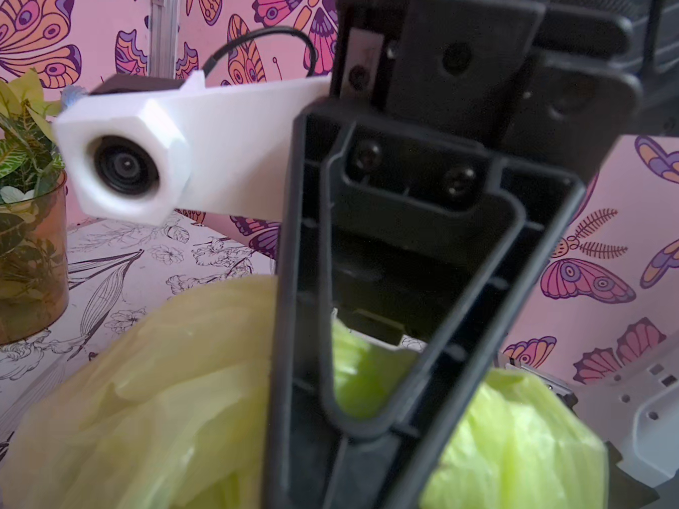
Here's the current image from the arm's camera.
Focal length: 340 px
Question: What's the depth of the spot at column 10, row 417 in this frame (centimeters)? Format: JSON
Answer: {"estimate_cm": 28.8}

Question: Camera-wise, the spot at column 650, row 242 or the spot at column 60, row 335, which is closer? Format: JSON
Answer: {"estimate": "spot at column 60, row 335"}

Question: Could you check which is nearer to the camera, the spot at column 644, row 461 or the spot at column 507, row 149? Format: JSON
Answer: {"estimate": "spot at column 507, row 149"}

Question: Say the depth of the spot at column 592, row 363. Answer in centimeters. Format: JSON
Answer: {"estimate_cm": 60.3}

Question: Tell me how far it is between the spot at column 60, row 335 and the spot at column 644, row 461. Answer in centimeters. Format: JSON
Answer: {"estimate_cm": 57.4}

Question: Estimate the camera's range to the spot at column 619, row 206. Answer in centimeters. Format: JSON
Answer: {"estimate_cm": 51.9}

